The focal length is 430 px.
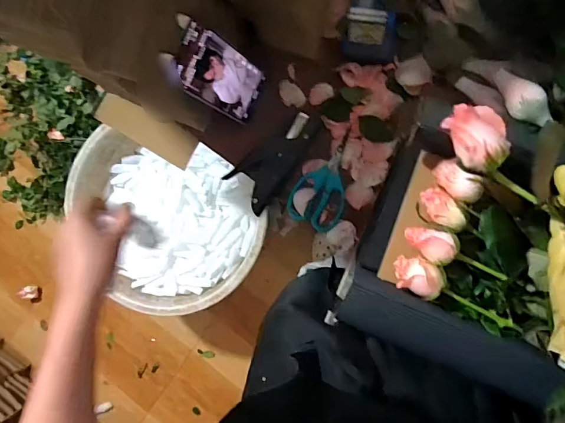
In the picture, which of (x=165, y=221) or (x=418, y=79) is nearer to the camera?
(x=418, y=79)

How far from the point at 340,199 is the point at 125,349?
137.2 cm

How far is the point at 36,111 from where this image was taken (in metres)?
1.627

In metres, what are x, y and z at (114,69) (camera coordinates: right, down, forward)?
(-0.157, -0.133, 0.399)

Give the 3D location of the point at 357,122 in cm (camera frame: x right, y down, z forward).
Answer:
(9.9, -11.9, 56.6)

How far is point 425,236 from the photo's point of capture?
407mm

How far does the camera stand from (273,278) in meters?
1.606

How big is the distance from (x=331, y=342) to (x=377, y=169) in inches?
9.48

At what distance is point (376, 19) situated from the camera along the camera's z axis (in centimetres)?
46.0

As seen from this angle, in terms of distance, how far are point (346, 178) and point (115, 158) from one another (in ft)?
2.993

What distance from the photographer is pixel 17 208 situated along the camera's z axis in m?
1.710

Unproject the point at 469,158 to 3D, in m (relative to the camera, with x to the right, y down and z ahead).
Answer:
(0.149, -0.042, 0.340)

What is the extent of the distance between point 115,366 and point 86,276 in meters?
1.410

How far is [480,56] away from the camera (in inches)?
20.09

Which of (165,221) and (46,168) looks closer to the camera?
(165,221)

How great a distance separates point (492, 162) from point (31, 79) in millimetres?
1753

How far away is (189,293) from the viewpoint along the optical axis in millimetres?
1230

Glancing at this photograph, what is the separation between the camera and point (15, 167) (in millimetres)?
1666

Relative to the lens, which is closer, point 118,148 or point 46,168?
point 118,148

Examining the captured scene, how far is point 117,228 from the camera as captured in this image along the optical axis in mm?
499

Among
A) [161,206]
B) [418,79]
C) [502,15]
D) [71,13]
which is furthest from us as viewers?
[161,206]

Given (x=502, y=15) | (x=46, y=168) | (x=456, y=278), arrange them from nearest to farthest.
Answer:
(x=456, y=278) → (x=502, y=15) → (x=46, y=168)

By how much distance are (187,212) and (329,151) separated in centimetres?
71.0
